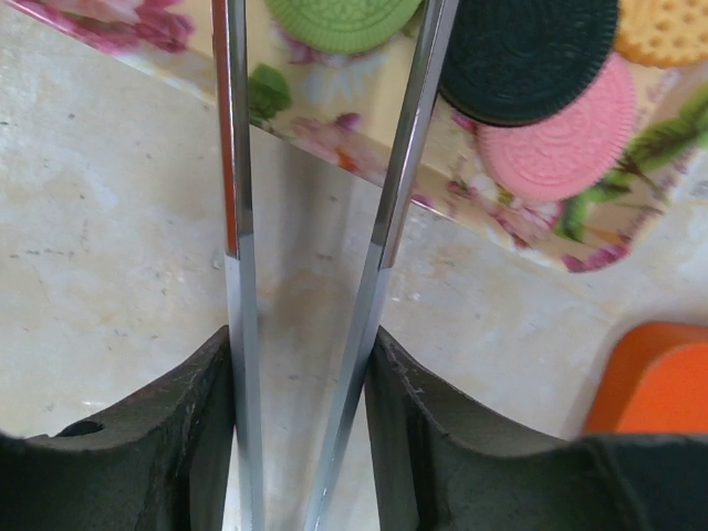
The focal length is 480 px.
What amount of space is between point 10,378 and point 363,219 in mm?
124

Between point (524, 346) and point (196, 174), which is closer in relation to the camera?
point (196, 174)

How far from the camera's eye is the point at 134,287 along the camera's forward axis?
142mm

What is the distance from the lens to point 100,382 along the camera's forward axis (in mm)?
149

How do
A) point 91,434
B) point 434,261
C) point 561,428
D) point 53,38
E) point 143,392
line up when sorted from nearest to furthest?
point 91,434, point 143,392, point 53,38, point 434,261, point 561,428

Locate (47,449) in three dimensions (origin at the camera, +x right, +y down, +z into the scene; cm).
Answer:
(-2.6, 1.6, 3.8)

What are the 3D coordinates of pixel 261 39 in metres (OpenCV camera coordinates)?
(-0.025, -0.060, 0.125)

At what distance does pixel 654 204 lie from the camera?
0.143 metres

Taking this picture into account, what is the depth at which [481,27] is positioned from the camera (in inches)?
4.61

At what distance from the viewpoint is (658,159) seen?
145mm

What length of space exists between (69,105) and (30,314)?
65 millimetres

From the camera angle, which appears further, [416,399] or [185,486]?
[416,399]

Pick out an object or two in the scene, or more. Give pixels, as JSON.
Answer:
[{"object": "green cookie", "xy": [346, 17]}]

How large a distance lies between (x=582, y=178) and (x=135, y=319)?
0.142 metres

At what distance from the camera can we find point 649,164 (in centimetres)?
14.6

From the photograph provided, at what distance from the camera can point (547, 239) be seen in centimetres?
14.9

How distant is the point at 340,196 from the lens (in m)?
0.143

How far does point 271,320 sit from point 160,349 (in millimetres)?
37
